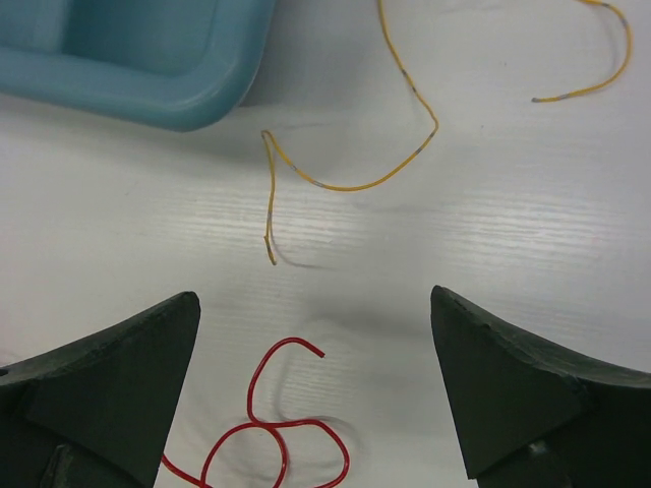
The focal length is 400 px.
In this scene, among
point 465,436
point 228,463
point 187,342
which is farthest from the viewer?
point 228,463

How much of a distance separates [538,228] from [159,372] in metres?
0.186

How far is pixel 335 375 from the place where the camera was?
22.2cm

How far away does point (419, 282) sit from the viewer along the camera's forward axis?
0.215 meters

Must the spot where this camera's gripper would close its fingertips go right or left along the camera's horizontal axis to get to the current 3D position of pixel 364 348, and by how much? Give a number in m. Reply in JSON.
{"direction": "right", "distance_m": 0.025}

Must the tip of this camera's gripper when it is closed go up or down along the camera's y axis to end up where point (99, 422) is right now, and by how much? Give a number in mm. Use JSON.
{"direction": "down", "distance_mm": 18}

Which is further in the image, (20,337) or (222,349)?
(20,337)

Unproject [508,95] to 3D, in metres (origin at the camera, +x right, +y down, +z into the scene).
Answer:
(0.095, -0.080, 0.209)

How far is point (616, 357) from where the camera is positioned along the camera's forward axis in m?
0.195

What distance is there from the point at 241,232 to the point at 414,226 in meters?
0.099

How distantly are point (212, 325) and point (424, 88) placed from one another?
0.592ft

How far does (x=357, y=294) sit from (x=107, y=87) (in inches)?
5.87

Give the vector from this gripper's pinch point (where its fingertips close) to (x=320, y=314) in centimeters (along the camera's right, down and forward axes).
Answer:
(0.2, 1.9, 7.5)

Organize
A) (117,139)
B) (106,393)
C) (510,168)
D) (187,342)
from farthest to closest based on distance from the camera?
1. (117,139)
2. (510,168)
3. (187,342)
4. (106,393)

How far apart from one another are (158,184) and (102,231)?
4.9cm

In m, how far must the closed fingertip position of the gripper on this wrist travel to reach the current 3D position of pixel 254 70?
0.088

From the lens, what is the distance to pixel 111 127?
25.5cm

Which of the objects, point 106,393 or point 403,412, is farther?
point 403,412

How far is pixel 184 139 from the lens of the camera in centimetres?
24.5

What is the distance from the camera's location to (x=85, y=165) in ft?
0.848

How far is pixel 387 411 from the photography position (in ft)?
0.707

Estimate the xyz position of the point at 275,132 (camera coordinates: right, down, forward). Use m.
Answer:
(-0.030, -0.066, 0.233)

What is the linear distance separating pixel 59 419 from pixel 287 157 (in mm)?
182

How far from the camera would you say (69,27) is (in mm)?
210

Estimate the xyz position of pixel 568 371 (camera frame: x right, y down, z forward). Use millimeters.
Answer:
(44, 23, 72)

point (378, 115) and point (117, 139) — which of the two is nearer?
point (378, 115)

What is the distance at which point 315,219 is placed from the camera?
8.94 inches
